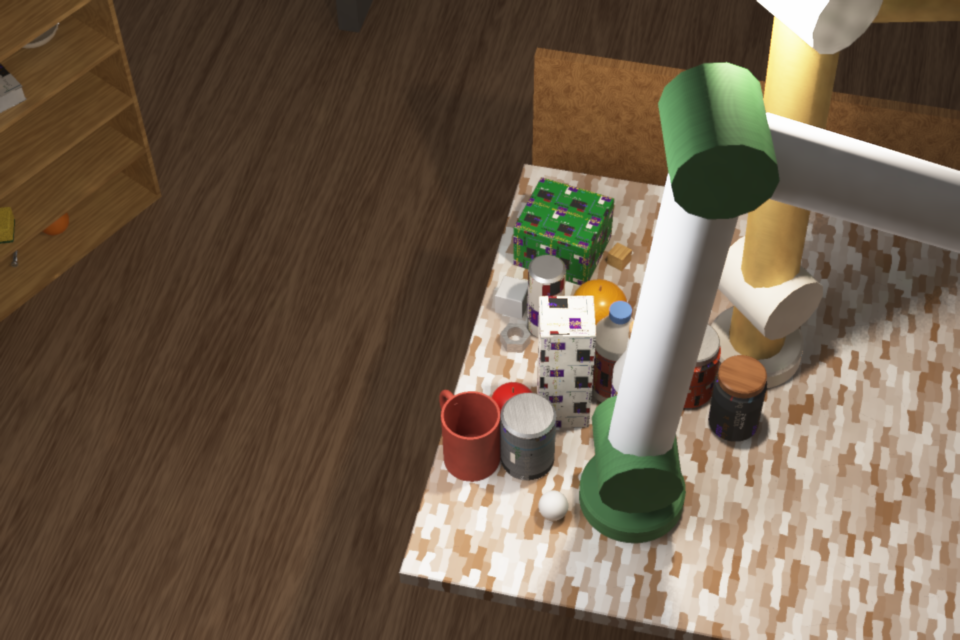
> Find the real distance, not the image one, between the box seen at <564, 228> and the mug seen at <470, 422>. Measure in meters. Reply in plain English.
The real-world distance between the box seen at <564, 228> and the mug seen at <470, 422> is approximately 0.34 metres.
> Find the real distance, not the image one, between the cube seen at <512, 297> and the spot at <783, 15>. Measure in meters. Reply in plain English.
The real-world distance between the cube seen at <512, 297> and the spot at <783, 15> is approximately 0.70 metres.
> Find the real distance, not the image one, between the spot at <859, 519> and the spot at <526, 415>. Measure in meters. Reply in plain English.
The real-world distance between the spot at <859, 519> and the spot at <526, 415> is approximately 0.47 metres.
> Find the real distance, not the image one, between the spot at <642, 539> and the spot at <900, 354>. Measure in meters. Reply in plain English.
The real-world distance between the spot at <642, 539> and the spot at <900, 354> is approximately 0.50 metres.
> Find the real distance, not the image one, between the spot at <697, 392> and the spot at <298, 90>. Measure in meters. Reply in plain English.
The real-world distance between the spot at <697, 392> and the spot at <298, 90> is approximately 1.84 metres.
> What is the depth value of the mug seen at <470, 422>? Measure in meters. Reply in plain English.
The mug seen at <470, 422> has a depth from the camera of 2.14 metres.
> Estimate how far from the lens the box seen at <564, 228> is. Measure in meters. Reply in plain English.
The box seen at <564, 228> sits 2.29 metres from the camera.
